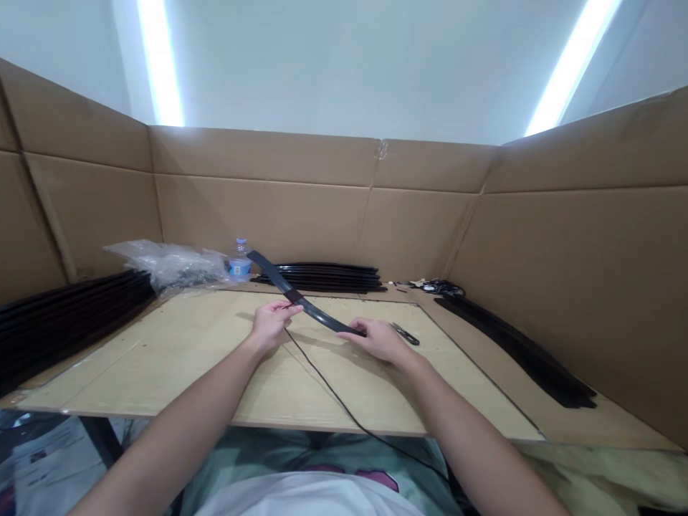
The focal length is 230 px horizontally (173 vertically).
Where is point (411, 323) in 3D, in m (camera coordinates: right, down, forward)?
(0.167, 0.226, 0.629)

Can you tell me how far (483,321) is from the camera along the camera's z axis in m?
0.68

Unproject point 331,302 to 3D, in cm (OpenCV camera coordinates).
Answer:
(-4.4, 18.0, 68.8)

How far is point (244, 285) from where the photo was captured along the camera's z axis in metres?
0.70

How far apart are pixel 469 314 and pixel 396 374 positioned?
39.0 centimetres

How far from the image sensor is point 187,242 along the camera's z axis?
747 millimetres

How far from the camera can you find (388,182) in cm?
76.1

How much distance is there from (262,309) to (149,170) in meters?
0.71

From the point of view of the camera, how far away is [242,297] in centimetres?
64.1

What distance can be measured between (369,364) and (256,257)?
1.167 feet

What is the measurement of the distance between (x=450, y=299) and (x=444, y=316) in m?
0.15

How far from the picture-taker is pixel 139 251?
1.886ft

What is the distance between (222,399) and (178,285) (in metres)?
0.49

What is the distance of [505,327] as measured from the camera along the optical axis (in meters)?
0.66

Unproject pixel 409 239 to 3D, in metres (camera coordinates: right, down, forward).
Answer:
(0.225, -0.088, 0.868)

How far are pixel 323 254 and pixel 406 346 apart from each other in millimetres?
521

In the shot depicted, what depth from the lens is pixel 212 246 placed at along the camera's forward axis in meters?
0.77

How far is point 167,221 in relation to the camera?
0.71m
